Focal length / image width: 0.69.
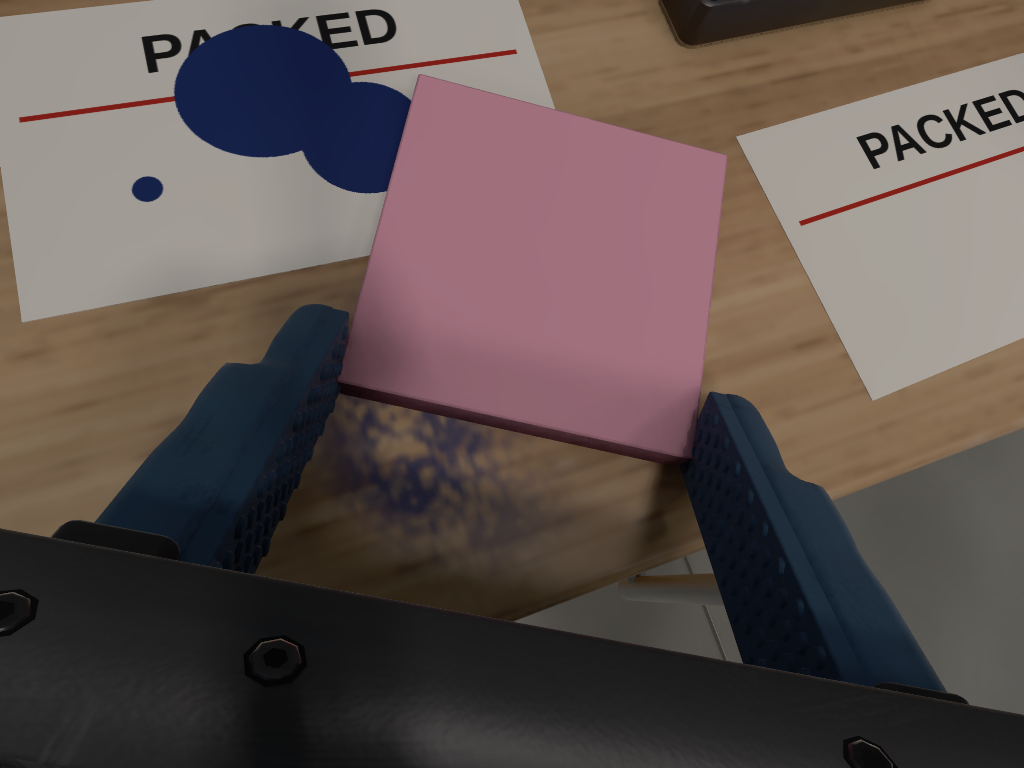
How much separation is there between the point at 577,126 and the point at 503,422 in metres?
0.073

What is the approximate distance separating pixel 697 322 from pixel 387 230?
71mm

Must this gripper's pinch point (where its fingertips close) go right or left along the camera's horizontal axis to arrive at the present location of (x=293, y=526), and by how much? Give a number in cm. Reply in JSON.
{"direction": "left", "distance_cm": 4.7}

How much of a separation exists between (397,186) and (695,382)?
0.078 m

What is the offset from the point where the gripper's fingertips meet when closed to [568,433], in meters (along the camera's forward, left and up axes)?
(-0.003, -0.009, -0.009)

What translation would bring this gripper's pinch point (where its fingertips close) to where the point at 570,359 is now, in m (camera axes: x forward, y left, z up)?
(0.001, -0.010, 0.007)

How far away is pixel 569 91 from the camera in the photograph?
18.5cm

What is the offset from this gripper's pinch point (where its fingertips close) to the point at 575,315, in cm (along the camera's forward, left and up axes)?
(0.4, -1.1, 1.7)

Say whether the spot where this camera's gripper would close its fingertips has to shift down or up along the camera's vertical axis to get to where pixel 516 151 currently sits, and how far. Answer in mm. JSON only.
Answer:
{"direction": "up", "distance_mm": 55}

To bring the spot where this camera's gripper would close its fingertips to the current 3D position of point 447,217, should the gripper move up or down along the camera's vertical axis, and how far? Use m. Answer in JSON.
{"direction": "up", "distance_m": 0.038}

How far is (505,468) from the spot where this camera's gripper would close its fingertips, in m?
0.018

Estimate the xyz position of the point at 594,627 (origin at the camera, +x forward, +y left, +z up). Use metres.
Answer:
(0.931, -0.107, -0.315)

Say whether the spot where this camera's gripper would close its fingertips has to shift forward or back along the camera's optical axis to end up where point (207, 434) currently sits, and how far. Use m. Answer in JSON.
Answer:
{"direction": "back", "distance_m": 0.054}

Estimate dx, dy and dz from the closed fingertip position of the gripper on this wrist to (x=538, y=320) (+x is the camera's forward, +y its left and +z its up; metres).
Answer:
(0.002, -0.003, 0.015)

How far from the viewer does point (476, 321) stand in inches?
6.00

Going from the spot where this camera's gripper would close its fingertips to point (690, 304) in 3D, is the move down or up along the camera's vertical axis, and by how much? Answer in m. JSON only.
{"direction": "up", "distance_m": 0.019}

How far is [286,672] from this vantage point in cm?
5.5

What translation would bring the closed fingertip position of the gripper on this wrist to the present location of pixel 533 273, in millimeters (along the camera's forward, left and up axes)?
(5, -2, 26)

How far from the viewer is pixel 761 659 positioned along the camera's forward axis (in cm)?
10.7

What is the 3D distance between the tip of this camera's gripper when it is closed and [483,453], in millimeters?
16
